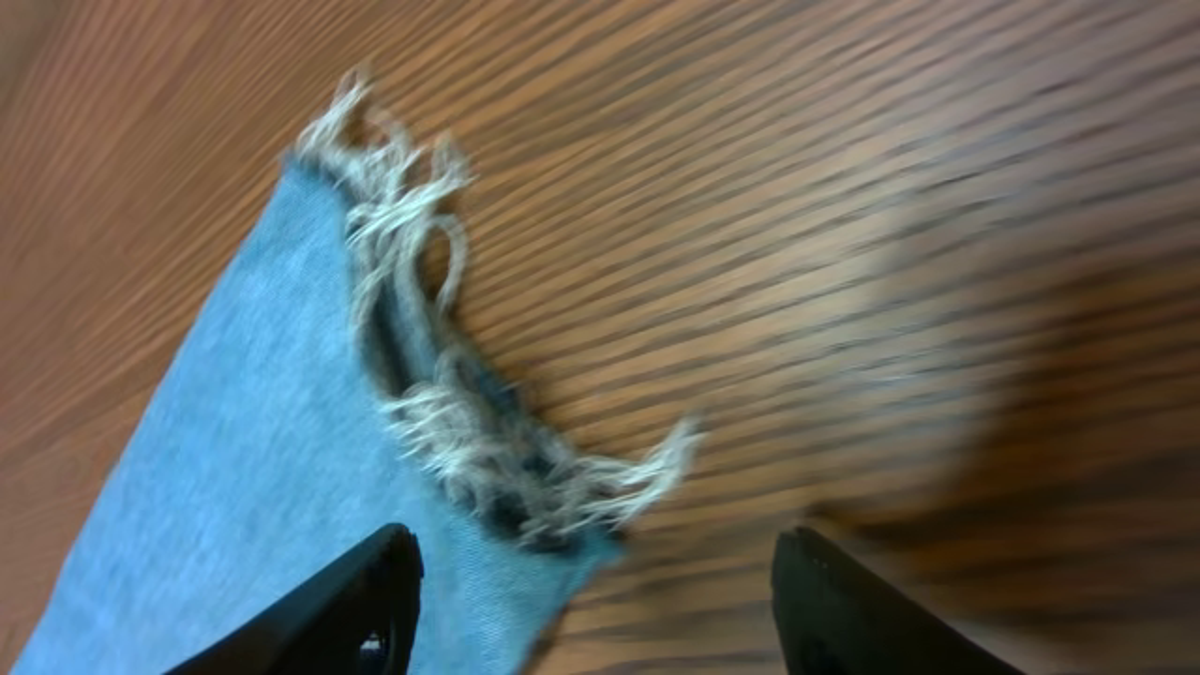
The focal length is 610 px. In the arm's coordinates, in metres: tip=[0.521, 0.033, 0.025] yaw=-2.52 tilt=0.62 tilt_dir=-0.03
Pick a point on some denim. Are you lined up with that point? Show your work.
Denim: pixel (265, 475)
Going straight down, the gripper lands at: (672, 499)
Offset right in the picture: about -0.144 m
Offset up in the picture: about -0.019 m (measured in the arm's xy plane; from this camera angle, the point appears above the landing spot)
Picture right, in the arm's axes = (cos(yaw), sin(yaw)) = (cos(-2.52), sin(-2.52)) = (-0.813, -0.582)
Picture up, in the arm's axes = (-sin(yaw), cos(yaw)) = (0.582, -0.813)
Move = offset right * picture right + offset up * picture up = -0.144 * (-0.813, -0.582) + (-0.019) * (0.582, -0.813) = (0.106, 0.099) m
New position = tip + move = (0.521, 0.033) + (0.106, 0.099) = (0.627, 0.132) m
Length of the move = sqrt(0.106^2 + 0.099^2) = 0.145 m
Lined up (within 0.02 m)? 0.145 >= 0.02, so no
